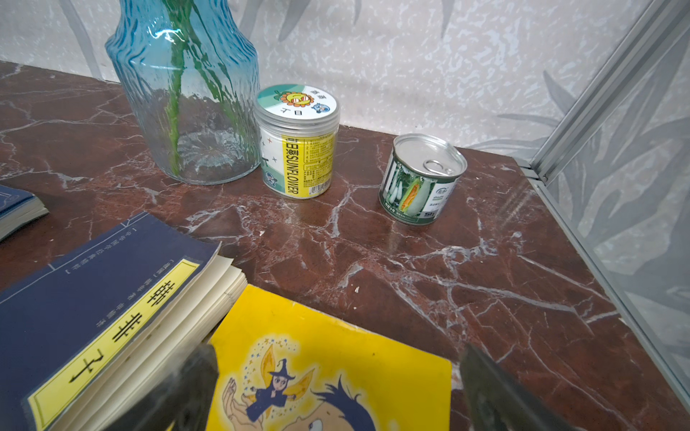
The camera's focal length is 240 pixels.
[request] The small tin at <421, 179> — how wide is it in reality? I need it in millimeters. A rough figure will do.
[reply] approx. 69 mm
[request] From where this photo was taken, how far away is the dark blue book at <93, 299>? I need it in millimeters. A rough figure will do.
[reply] approx. 162 mm
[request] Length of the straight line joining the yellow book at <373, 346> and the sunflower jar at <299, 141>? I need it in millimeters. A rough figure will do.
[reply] approx. 171 mm
